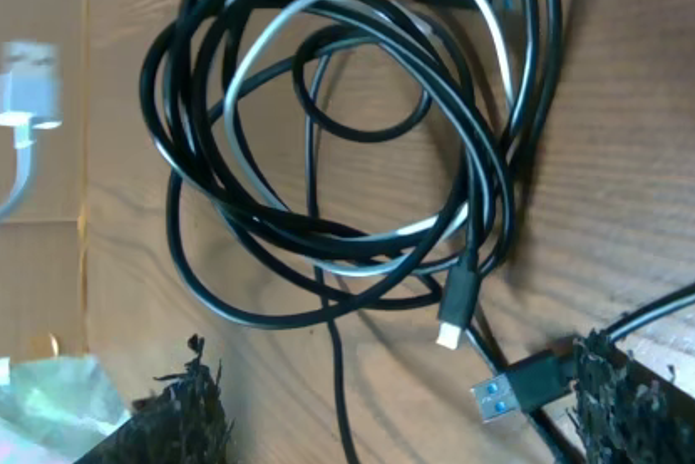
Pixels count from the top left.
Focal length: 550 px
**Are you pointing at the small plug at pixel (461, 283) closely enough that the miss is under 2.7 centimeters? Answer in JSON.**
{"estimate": false}

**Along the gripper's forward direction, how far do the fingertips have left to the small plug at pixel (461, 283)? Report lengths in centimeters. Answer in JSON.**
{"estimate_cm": 8.3}

